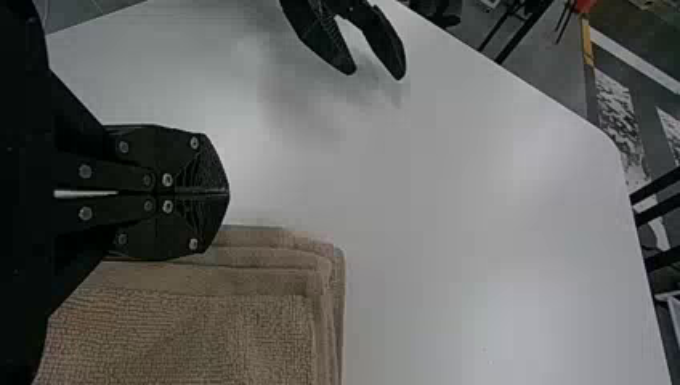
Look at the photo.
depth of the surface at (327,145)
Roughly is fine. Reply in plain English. Maybe 32 centimetres.
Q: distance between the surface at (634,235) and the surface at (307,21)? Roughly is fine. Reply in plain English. It's about 44 centimetres.
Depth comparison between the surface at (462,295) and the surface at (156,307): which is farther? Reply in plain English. The more distant is the surface at (462,295).
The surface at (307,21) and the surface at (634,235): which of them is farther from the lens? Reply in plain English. The surface at (634,235) is the farther one.
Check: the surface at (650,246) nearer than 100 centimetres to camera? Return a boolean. False
